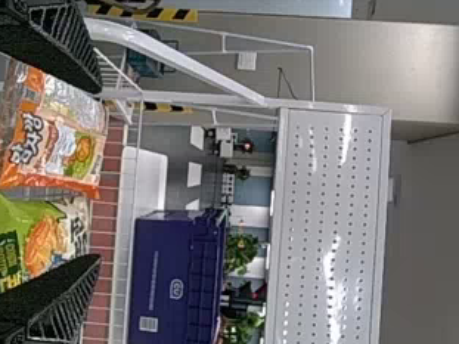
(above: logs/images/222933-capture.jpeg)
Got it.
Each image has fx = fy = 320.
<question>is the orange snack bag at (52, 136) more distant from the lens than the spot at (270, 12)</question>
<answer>No</answer>
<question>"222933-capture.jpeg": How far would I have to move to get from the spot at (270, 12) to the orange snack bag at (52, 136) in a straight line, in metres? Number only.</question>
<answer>2.29</answer>
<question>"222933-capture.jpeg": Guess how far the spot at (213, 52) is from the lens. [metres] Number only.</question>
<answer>2.14</answer>
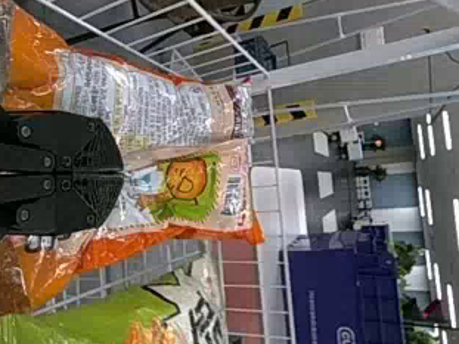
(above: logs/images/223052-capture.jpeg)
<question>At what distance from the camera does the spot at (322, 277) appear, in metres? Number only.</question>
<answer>0.93</answer>
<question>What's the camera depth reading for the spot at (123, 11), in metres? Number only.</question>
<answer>1.96</answer>
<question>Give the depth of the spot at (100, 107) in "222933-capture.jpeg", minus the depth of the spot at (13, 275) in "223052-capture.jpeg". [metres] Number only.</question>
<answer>0.34</answer>
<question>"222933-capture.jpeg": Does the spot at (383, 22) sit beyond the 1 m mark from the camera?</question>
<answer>Yes</answer>
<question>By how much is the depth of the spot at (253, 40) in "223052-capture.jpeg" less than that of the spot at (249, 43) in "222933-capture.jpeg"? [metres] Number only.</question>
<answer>0.48</answer>
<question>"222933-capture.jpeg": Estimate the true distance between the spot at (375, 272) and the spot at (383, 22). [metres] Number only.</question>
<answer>2.15</answer>
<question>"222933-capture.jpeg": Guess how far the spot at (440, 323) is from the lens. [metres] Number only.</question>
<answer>2.26</answer>
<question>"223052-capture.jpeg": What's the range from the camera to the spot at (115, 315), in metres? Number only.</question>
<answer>0.20</answer>
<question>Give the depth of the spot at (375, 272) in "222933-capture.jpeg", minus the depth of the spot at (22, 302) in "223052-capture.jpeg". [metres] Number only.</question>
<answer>0.38</answer>
